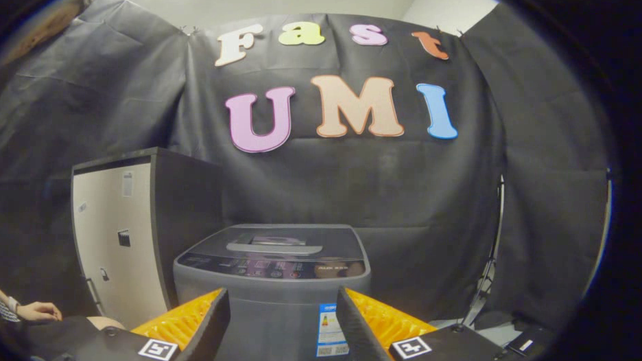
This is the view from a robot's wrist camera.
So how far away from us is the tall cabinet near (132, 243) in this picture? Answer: 258 millimeters
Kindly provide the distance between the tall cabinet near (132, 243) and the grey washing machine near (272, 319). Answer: 269 millimeters
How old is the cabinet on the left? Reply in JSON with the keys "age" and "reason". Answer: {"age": null, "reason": "The photo can't show how old the cabinet is."}
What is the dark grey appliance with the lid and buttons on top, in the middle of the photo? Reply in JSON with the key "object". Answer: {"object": "washing machine"}
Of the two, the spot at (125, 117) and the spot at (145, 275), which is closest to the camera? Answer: The spot at (145, 275)
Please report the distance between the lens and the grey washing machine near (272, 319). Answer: 227 millimeters
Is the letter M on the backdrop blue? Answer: No, the letter M is orange-brown.
